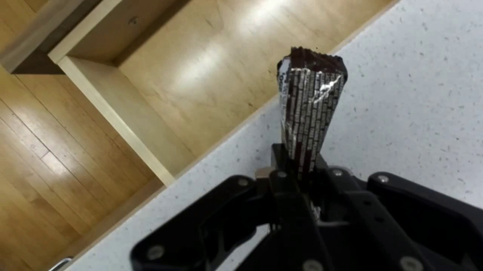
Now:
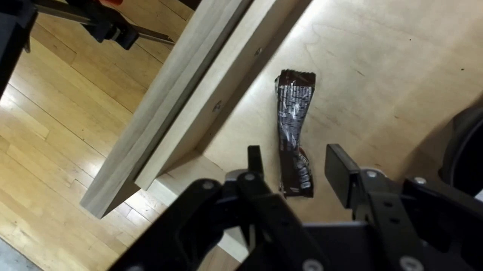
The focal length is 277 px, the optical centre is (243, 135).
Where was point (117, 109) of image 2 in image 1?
hidden
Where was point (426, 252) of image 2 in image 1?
on the gripper
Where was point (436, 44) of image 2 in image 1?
[308, 17]
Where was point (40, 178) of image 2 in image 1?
out of view
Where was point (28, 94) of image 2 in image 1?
out of view
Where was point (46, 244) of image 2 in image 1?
out of view
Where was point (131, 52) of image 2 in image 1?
out of view
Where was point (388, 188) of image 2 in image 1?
on the gripper
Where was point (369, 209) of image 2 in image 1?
on the gripper
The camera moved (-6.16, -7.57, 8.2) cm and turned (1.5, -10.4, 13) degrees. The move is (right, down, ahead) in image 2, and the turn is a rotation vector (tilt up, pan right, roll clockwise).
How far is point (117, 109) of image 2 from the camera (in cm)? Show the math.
In image 1: hidden, so can't triangulate
Depth by eye ≈ 107.6 cm
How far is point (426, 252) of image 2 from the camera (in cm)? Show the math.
In image 1: it moves with the camera, so can't triangulate
Depth by eye ≈ 7.5 cm
